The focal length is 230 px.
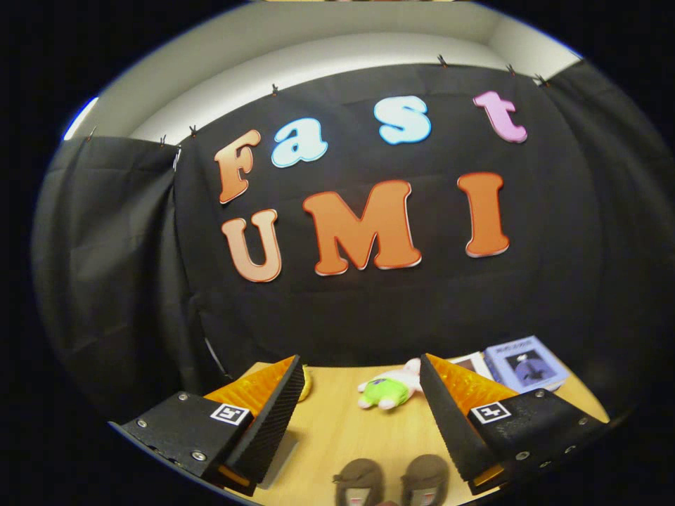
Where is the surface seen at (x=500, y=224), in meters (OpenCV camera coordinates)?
(0.517, -0.113, 0.604)

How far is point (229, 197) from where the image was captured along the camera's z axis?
3.011ft

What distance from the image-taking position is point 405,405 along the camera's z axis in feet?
1.544

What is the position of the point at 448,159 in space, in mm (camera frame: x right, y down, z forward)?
(350, -355, 631)

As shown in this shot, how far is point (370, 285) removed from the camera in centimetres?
75.9

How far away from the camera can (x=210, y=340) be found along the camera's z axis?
99.0 centimetres

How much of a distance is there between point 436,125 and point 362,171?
0.328m

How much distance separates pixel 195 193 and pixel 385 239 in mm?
971

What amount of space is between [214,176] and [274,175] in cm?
37.6

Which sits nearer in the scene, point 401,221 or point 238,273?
point 401,221

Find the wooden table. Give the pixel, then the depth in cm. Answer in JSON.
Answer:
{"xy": [337, 429], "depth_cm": 42.3}

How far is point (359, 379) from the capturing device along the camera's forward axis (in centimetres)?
64.4

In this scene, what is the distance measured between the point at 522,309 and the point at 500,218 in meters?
0.382

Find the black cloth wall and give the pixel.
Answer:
[119,281]

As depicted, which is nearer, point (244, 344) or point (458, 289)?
point (458, 289)

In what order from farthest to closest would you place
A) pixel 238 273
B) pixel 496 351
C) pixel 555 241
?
pixel 238 273, pixel 555 241, pixel 496 351

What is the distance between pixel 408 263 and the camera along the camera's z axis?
2.332 feet

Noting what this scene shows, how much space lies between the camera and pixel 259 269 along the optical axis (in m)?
0.902

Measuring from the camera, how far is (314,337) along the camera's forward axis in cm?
85.2
